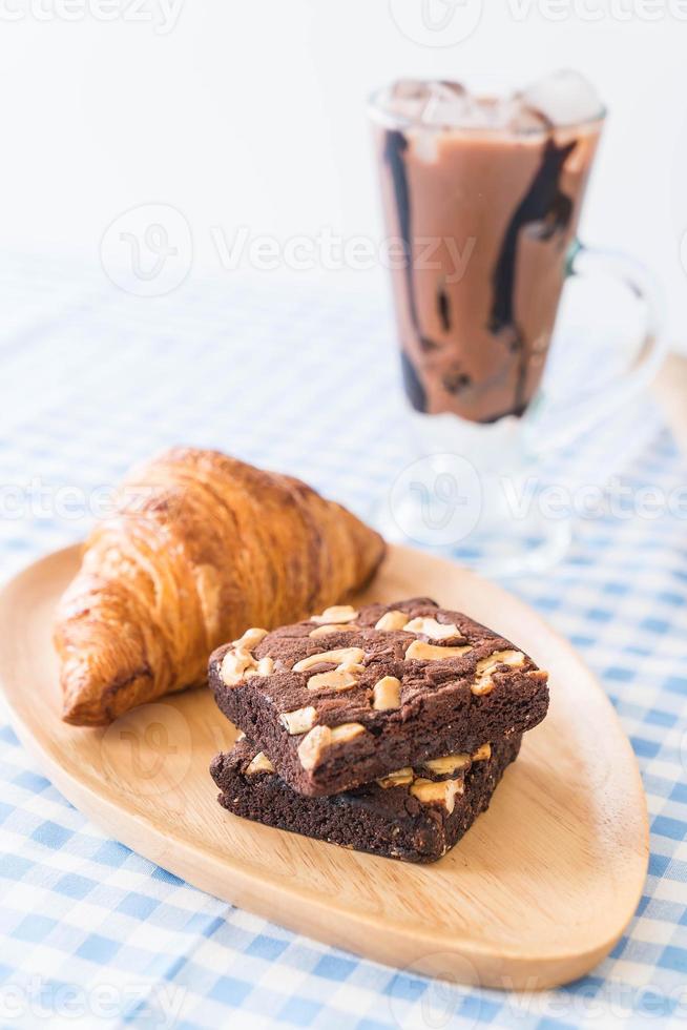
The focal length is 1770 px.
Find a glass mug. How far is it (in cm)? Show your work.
Location: (492, 295)
Edge pixels: (492, 98), (496, 569)
Apparent size = sqrt((496 - 492)^2 + (569 - 98)^2) = 471 px
Actual size: about 14.6 cm
Depth = focal length * actual size / apparent size = 1770 * 14.6 / 471 = 54.9 cm
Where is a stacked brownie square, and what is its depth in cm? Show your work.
Location: (373, 724)
Edge pixels: (215, 759), (546, 708)
Apparent size = sqrt((546 - 215)^2 + (759 - 708)^2) = 335 px
Actual size: about 8.0 cm
Depth = focal length * actual size / apparent size = 1770 * 8.0 / 335 = 42.3 cm
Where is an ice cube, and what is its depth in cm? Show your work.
Location: (564, 98)
Edge pixels: (524, 90), (602, 105)
Apparent size = sqrt((602 - 524)^2 + (105 - 90)^2) = 79 px
Actual size: about 2.4 cm
Depth = focal length * actual size / apparent size = 1770 * 2.4 / 79 = 53.8 cm
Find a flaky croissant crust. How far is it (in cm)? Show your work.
Location: (196, 577)
Edge pixels: (61, 659), (332, 501)
Apparent size = sqrt((332 - 61)^2 + (659 - 501)^2) = 314 px
Actual size: about 8.7 cm
Depth = focal length * actual size / apparent size = 1770 * 8.7 / 314 = 49.0 cm
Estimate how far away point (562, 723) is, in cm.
46.5
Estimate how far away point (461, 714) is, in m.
0.422
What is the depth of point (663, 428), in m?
0.639
